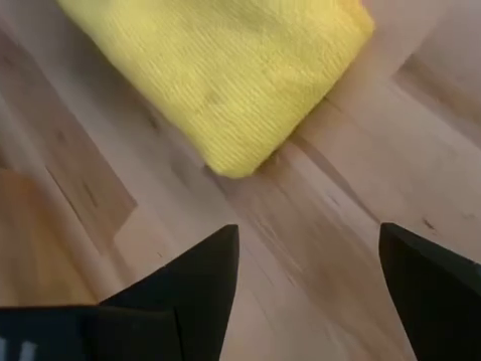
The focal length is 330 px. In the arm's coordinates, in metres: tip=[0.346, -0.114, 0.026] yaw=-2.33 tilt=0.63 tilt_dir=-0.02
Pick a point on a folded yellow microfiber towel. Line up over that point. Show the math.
Folded yellow microfiber towel: at (225, 69)
Spot straight below the gripper: (339, 232)
Gap right in the image ~ -0.037 m
Gap up in the image ~ 0.067 m
Image right, in the arm's axes = (cos(yaw), sin(yaw)) = (cos(-2.33), sin(-2.33)) = (-0.688, -0.725)
Image up, in the arm's axes = (-sin(yaw), cos(yaw)) = (0.725, -0.688)
Move = gap right * image right + gap up * image up = -0.037 * (-0.688, -0.725) + 0.067 * (0.725, -0.688) = (0.074, -0.019) m
Target = tip + move = (0.346, -0.114) + (0.074, -0.019) = (0.420, -0.133) m
Length of the move = sqrt(0.074**2 + (-0.019)**2) = 0.076 m
Lined up before the move (within 0.02 m)? 0.076 >= 0.02, so no
